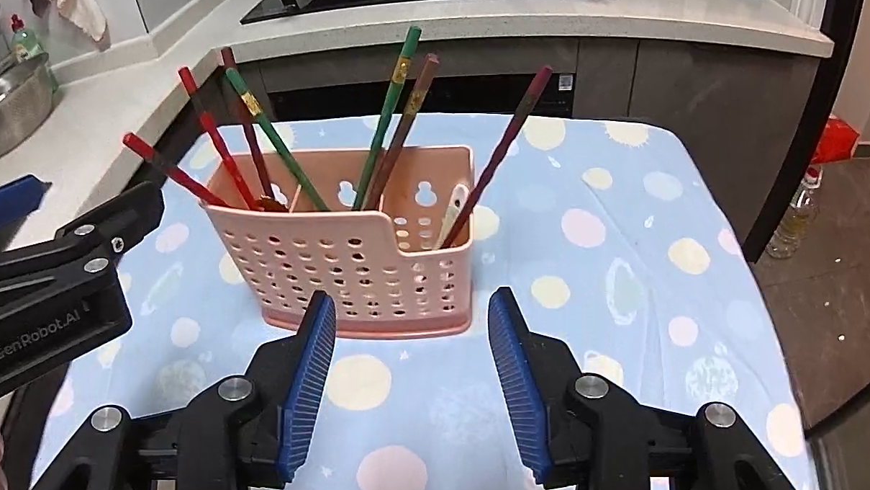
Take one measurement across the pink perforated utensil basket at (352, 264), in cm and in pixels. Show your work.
Actual span ≈ 17.8 cm
Opposite edges: (225, 246), (470, 241)
Span in the image = √((470 - 225)² + (246 - 241)²) = 245 px
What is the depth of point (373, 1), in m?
0.786
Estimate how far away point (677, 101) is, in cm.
77.6
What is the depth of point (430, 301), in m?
0.325
